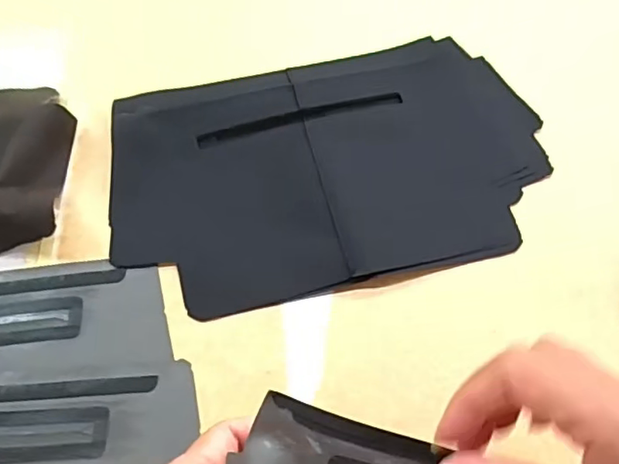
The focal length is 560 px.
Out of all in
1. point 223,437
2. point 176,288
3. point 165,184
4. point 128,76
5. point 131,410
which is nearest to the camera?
point 223,437

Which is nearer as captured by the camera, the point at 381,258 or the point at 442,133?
the point at 381,258

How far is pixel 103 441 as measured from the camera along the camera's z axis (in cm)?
32.4

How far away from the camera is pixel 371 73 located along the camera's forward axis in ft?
1.442

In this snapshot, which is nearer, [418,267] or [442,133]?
[418,267]

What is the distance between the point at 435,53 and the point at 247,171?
184mm

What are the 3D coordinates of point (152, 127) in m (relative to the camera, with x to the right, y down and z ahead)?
(-0.116, -0.077, 0.414)

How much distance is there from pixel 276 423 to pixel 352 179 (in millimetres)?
189

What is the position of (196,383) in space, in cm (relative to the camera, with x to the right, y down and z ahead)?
(-6.8, 9.2, 34.0)

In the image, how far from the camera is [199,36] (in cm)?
50.1

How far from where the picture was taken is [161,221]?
399 mm

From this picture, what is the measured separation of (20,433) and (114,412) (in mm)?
52

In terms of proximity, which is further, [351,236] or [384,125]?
[384,125]

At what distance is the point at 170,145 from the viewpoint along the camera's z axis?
0.414 m

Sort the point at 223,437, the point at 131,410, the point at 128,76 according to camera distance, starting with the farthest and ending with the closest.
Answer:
the point at 128,76
the point at 131,410
the point at 223,437

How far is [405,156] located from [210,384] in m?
0.211

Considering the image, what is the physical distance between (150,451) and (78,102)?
0.911ft

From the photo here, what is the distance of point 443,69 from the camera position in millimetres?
445

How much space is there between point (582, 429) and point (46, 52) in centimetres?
48.1

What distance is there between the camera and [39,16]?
0.502 metres

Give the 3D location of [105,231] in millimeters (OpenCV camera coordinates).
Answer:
(-142, 0, 393)

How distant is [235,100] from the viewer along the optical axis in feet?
1.393

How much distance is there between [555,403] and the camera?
210 mm
